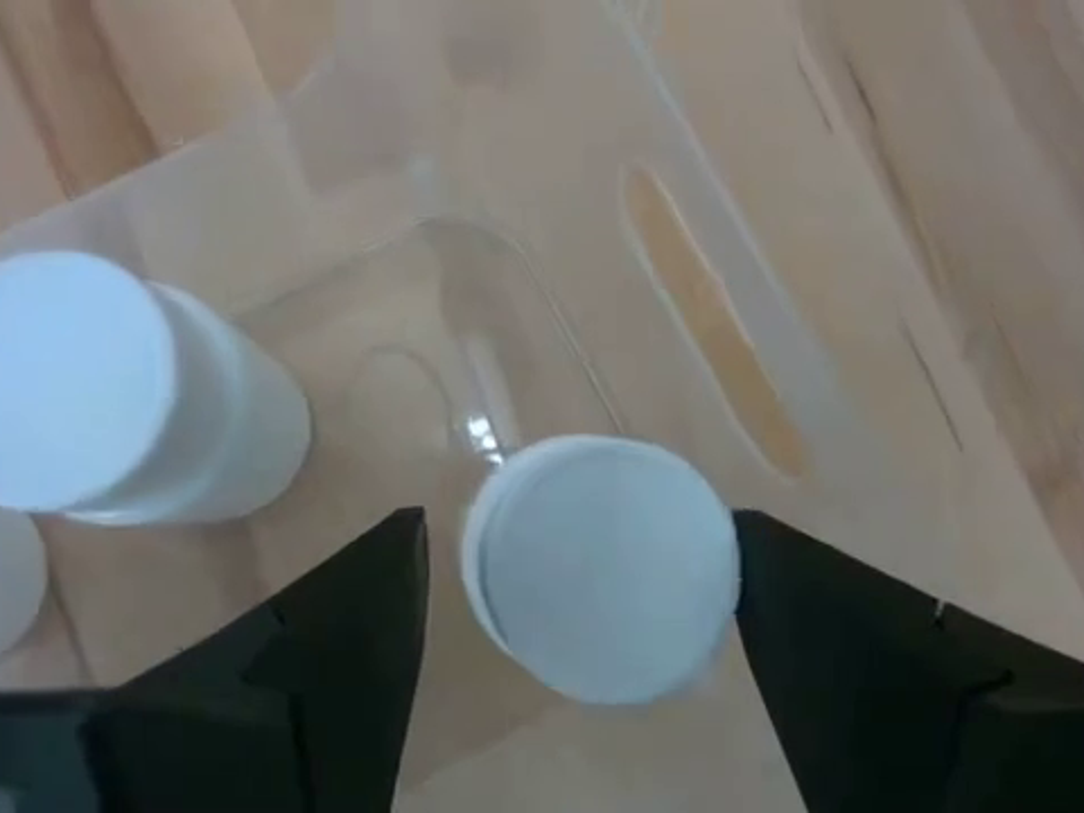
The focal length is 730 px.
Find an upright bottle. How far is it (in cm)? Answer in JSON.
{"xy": [599, 563], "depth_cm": 9.6}
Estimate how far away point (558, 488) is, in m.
0.097
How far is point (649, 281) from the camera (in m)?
0.179
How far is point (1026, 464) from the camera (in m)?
0.180
